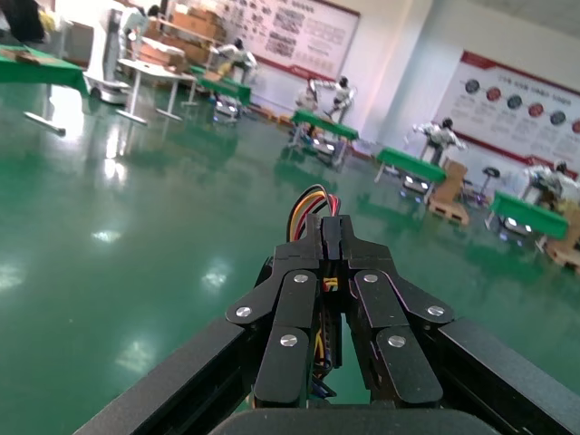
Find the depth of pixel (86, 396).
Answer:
approx. 154.2 cm
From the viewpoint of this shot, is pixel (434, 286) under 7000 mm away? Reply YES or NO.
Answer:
YES
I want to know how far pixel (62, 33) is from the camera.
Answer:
approx. 754.8 cm
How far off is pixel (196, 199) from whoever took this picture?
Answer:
approx. 374.1 cm
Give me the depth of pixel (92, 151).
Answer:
approx. 394.4 cm
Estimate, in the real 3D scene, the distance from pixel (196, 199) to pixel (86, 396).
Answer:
approx. 236.3 cm
